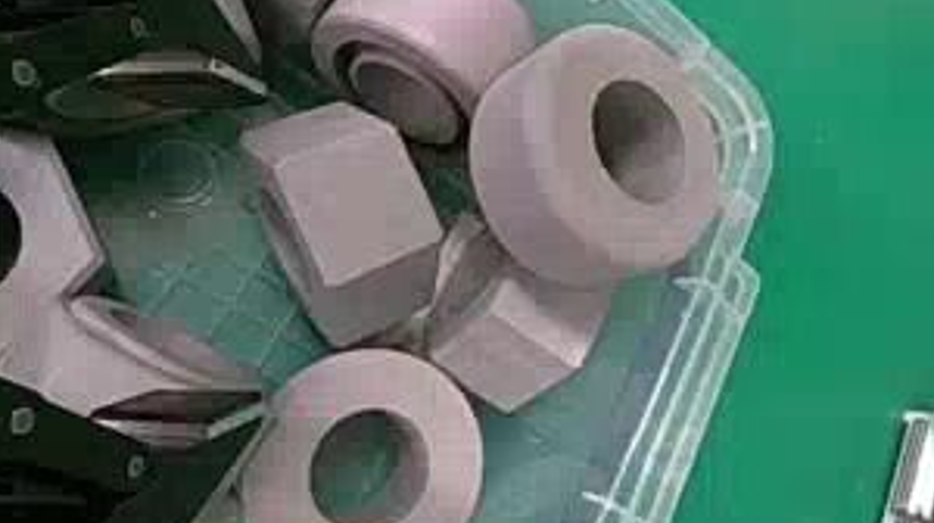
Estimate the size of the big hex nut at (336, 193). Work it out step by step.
Real size ≈ 9.4 cm
Edge pixels: (302, 114), (394, 322)
Size in pixels = √((394 - 302)² + (322 - 114)²) = 227 px
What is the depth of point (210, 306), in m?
0.303
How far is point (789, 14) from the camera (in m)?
0.532
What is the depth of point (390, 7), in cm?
26.3
